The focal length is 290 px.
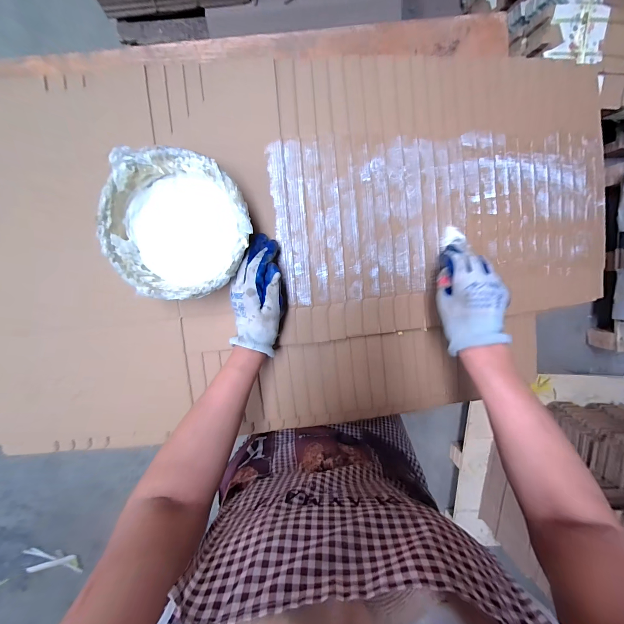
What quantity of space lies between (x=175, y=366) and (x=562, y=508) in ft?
1.821

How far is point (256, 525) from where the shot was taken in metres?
0.234

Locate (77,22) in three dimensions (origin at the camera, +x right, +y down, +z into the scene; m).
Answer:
(-0.903, -1.116, 1.113)

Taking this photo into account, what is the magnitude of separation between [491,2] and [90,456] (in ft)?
8.449

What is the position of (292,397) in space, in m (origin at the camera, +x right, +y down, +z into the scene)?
(-0.034, 0.149, 0.501)

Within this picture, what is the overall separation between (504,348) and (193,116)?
55.2cm

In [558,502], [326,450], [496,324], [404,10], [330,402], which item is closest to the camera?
[558,502]

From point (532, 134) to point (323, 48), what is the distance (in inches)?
15.22

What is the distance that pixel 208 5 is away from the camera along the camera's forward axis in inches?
41.07

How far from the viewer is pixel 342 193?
0.451m

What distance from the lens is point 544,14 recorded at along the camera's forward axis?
0.957m

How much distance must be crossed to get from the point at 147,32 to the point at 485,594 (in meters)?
1.634

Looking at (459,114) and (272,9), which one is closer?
(459,114)

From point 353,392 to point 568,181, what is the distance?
54.7 cm

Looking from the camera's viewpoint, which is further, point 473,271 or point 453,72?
point 453,72

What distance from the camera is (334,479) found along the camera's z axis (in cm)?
31.3

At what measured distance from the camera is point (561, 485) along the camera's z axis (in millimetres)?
294

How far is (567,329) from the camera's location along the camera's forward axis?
1443 mm

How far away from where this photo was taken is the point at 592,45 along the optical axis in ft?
3.116

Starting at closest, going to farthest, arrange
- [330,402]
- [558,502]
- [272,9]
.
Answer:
1. [558,502]
2. [330,402]
3. [272,9]

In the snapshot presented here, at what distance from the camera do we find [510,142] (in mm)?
494

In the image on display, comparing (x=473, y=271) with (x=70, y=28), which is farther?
(x=70, y=28)

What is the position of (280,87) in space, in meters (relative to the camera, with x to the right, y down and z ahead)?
(-0.047, -0.336, 0.432)
